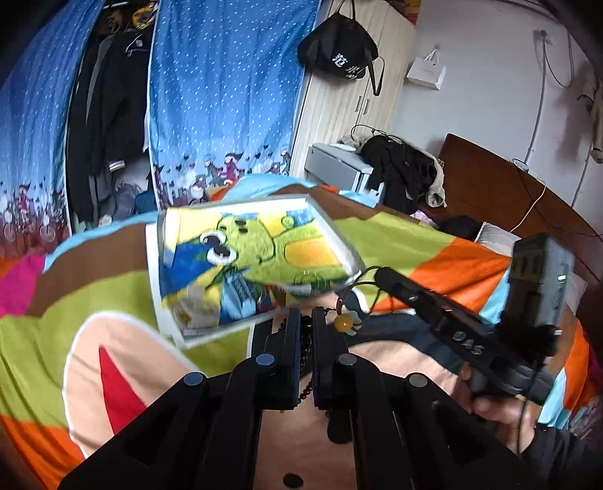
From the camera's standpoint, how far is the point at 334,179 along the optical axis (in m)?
0.980

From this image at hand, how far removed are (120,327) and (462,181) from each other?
134.6cm

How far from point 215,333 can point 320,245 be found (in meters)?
0.282

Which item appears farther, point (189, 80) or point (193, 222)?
point (189, 80)

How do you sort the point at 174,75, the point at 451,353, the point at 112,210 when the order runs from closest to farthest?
the point at 451,353
the point at 174,75
the point at 112,210

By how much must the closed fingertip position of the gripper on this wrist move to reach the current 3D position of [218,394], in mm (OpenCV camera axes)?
(-29, 14, -64)

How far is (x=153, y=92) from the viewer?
55.5 cm

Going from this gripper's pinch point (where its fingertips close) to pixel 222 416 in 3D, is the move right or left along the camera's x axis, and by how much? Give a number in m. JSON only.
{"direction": "left", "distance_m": 0.023}

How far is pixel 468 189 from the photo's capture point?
900 millimetres

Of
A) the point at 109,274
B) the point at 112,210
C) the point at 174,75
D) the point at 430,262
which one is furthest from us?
the point at 112,210

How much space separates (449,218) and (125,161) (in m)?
1.570

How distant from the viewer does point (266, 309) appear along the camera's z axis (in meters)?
0.350

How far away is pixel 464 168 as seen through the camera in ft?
2.970

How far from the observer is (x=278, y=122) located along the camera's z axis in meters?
0.874

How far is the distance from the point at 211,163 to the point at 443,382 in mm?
1059

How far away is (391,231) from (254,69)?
82.6 centimetres

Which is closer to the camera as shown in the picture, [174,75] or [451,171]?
[174,75]

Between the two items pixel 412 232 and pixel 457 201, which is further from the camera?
pixel 457 201

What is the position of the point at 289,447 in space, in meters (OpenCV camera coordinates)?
(-0.019, 0.274, 0.241)

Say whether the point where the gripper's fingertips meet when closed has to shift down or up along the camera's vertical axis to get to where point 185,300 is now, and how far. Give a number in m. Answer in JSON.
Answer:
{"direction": "down", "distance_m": 0.026}

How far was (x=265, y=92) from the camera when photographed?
76.7 centimetres

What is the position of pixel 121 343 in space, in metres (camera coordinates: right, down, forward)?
(-0.251, 0.125, 0.229)

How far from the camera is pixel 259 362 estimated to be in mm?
79

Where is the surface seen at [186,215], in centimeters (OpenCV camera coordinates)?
(-22.1, -7.3, 39.7)

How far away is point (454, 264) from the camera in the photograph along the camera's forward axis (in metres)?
0.493

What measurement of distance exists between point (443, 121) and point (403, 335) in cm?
130.8

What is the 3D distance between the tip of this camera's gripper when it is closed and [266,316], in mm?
225
